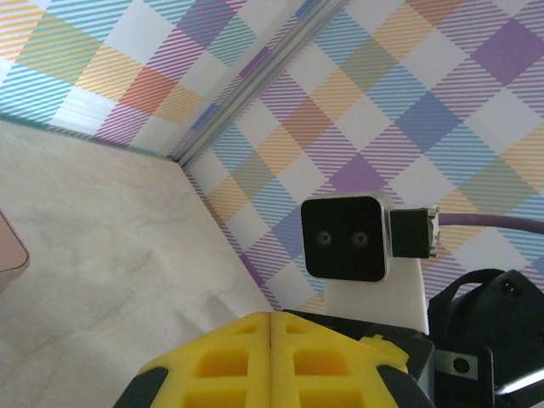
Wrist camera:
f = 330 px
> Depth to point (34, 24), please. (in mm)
440 millimetres
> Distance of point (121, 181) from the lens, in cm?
60.2 centimetres
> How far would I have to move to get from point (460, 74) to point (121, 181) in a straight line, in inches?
26.0 inches
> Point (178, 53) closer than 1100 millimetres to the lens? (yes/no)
yes
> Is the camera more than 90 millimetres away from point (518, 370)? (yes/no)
yes
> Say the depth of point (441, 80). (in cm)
63.9 centimetres
